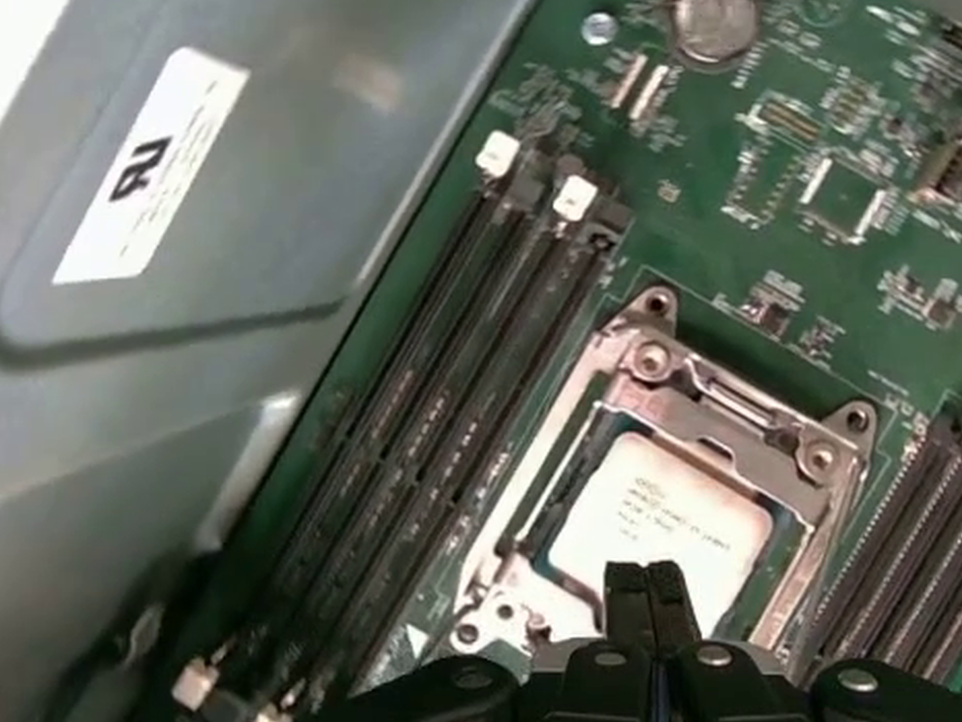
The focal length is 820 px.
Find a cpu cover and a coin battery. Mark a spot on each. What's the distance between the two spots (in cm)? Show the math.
Cpu cover: pixel (721, 421), depth ~ 19.3 cm
Coin battery: pixel (717, 17), depth ~ 19.5 cm
Difference in the image plane ~ 9.6 cm
Depth difference = 19.5 - 19.3 = 0.2 cm
Total distance = sqrt(difference in the image plane**2 + depth difference**2) = sqrt(9.6**2 + 0.2**2) = 9.6 cm
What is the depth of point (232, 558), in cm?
20.6
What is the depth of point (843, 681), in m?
0.098
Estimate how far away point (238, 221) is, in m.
0.124
